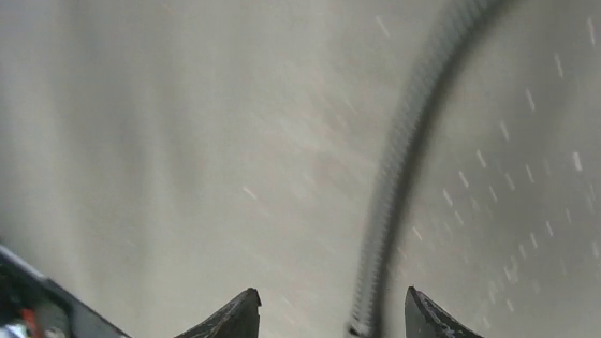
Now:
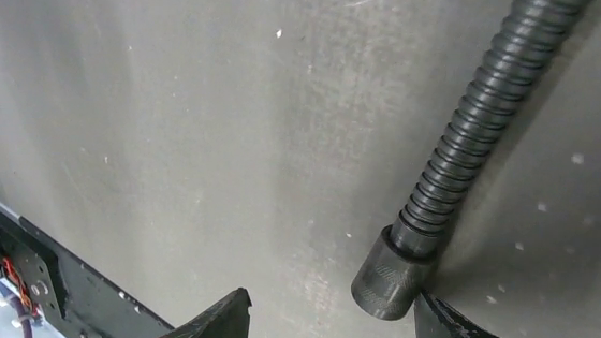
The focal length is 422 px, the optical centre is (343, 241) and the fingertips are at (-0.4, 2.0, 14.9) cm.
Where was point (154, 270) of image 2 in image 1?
[156, 320]
